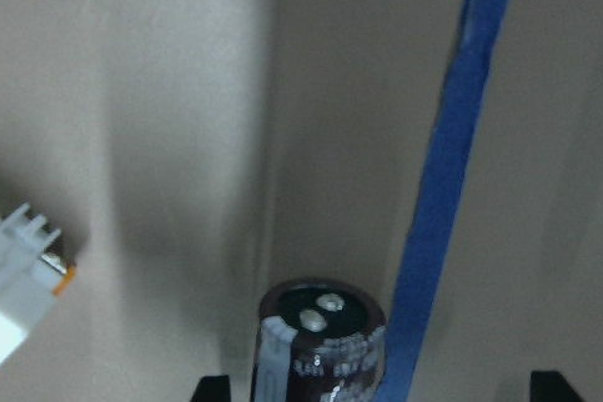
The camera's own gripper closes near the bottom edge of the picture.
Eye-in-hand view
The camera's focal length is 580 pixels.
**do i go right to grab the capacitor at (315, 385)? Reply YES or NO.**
NO

